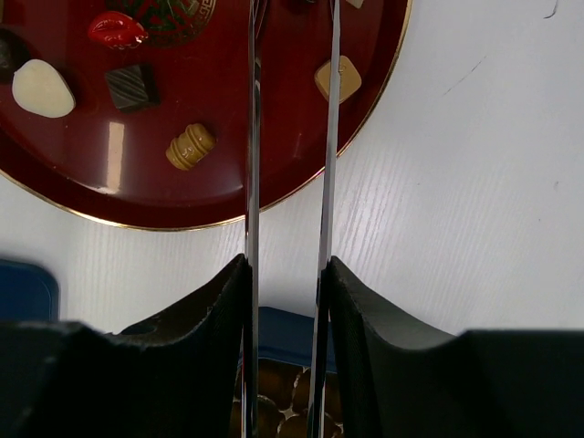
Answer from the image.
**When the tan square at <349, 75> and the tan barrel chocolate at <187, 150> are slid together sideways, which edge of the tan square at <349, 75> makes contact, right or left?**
Left.

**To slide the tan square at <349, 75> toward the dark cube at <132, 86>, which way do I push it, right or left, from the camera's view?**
Left.

